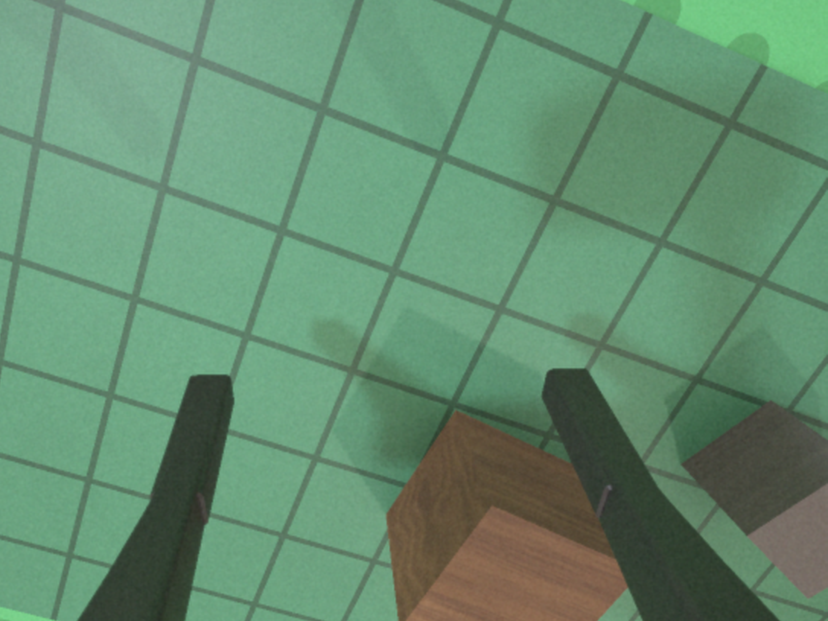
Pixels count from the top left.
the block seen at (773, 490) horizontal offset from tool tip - Right by 117 mm
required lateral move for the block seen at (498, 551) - Right
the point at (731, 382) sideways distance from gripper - Right by 117 mm
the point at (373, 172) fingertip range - 69 mm
